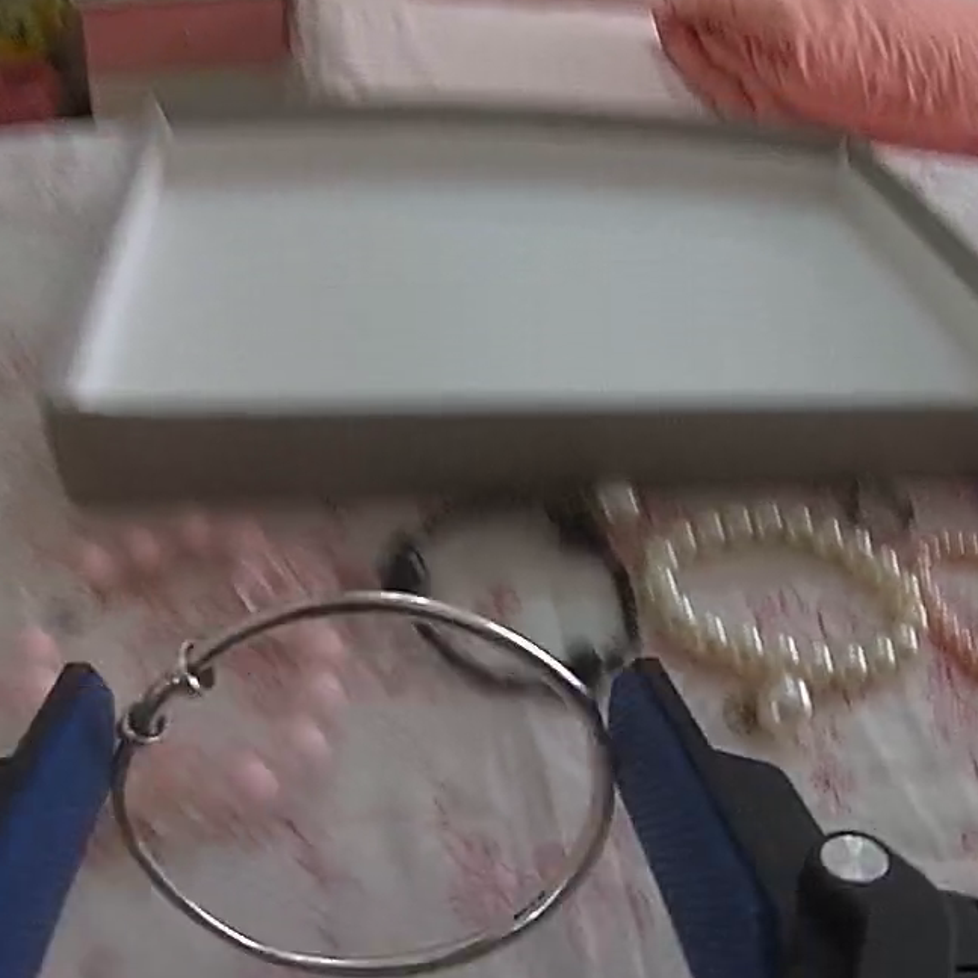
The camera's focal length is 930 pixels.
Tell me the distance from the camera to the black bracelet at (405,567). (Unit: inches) approximately 8.8 in
